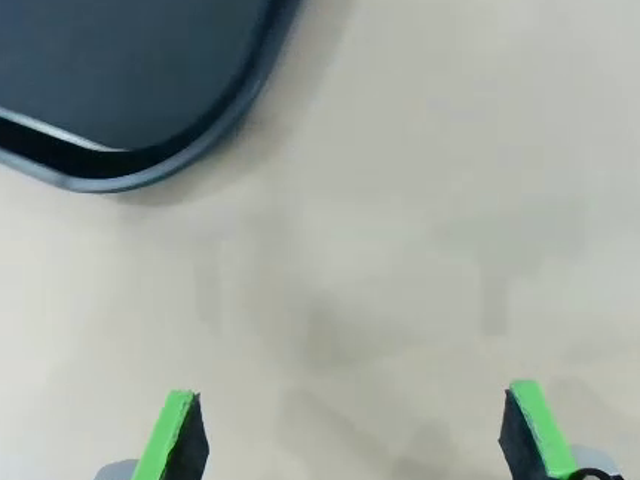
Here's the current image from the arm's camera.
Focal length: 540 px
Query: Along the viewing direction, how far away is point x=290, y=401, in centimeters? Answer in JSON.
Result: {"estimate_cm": 17.2}
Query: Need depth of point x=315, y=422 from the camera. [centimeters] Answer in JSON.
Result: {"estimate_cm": 17.2}
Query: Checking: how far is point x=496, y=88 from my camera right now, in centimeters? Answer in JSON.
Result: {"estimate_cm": 16.1}
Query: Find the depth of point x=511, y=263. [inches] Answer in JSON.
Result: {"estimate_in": 6.4}
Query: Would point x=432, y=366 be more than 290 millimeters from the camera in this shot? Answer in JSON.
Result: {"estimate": false}
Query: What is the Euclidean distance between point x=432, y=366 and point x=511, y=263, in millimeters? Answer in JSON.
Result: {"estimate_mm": 41}
